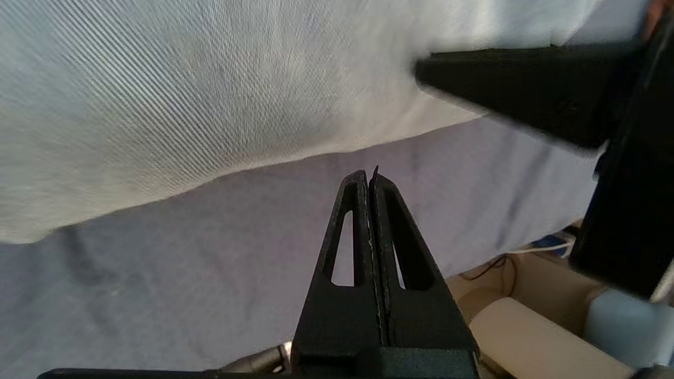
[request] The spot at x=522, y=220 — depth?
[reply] 14.0 inches.
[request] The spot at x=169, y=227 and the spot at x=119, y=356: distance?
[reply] 3.1 inches.
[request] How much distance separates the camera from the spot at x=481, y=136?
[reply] 11.0 inches.
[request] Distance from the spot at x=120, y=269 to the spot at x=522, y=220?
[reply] 14.0 inches.
